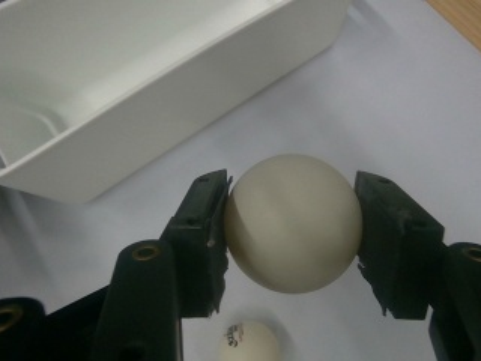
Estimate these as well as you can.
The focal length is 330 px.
To grasp the cream ball near (290,221), what opening width is needed? In centimetres, please. -> 3.9 cm
distance camera the cream ball near (290,221)
In centimetres, please. -> 8.7 cm
